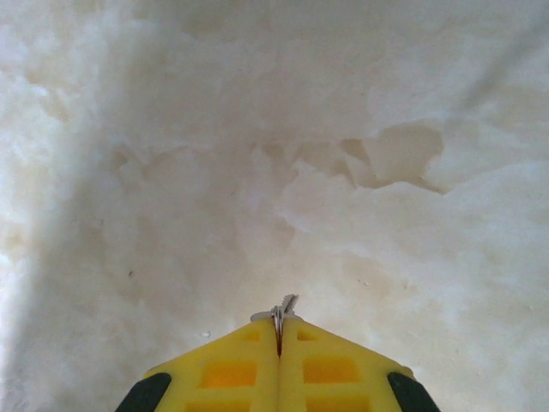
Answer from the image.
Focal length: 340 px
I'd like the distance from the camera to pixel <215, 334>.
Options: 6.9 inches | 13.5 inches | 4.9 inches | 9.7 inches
6.9 inches
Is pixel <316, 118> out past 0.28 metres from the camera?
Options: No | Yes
No
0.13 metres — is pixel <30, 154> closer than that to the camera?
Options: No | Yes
No
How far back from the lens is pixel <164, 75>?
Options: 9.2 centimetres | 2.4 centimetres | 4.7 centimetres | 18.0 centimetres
18.0 centimetres
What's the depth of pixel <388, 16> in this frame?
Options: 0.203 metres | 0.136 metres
0.136 metres
